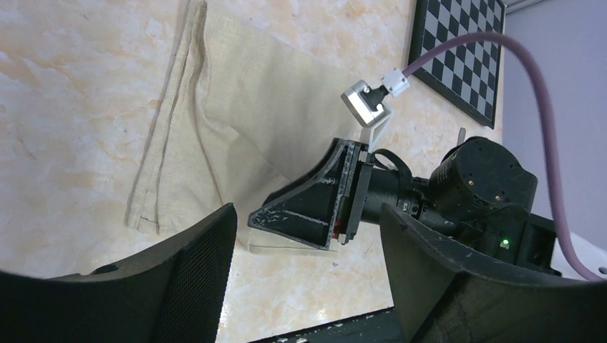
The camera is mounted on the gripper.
- What is the depth value of the spot at pixel <578, 81>? Answer in a sentence.
- The depth is 0.711 meters.
- In three-dimensional space, how far apart are the spot at pixel <168, 148> and the spot at pixel <279, 294>? Tell me briefly.
- Straight line: 0.212 meters.
- Depth of the spot at pixel <93, 219> from the viewer? Tell me briefly.
- Depth: 0.261 meters.
- Based on this photo, what's the distance between the spot at pixel <93, 219> and the spot at pixel <342, 129>? Answer in a sentence.
- I'd say 0.309 meters.
- How far is it from the spot at pixel <457, 288> over to the spot at pixel <578, 81>? Answer in a sentence.
- It comes to 0.903 meters.
